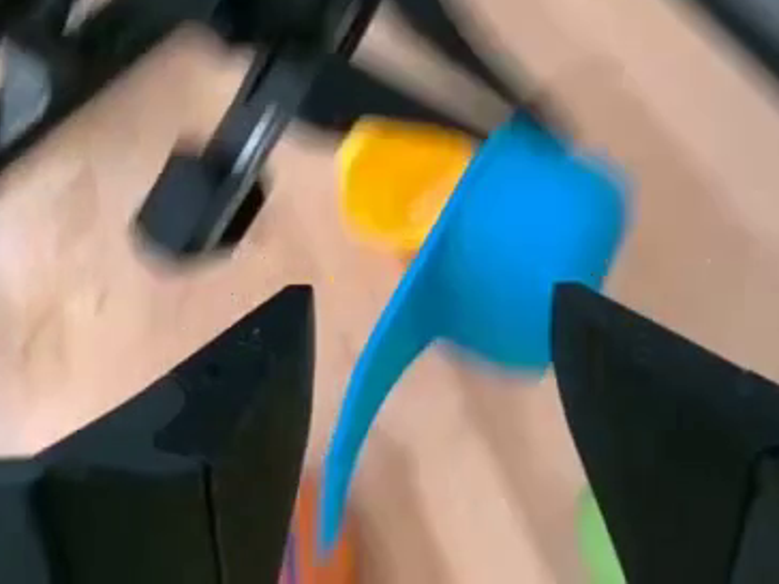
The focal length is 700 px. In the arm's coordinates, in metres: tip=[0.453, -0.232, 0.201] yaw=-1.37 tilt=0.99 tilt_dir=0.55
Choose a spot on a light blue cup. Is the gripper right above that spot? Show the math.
Light blue cup: pixel (527, 232)
Going straight down, the gripper lands at: (650, 506)
Error right in the image ~ 0.001 m
Error up in the image ~ 0.050 m
Image right, in the arm's axes = (cos(yaw), sin(yaw)) = (cos(-1.37), sin(-1.37)) = (0.199, -0.980)
Image up, in the arm's axes = (-sin(yaw), cos(yaw)) = (0.980, 0.199)
Move = error right * image right + error up * image up = 0.001 * (0.199, -0.980) + 0.050 * (0.980, 0.199) = (0.049, 0.009) m
New position = tip + move = (0.453, -0.232) + (0.049, 0.009) = (0.502, -0.223) m
Distance to move = sqrt(0.049**2 + 0.009**2) = 0.050 m
Lined up (within 0.02 m)? 0.050 >= 0.02, so no
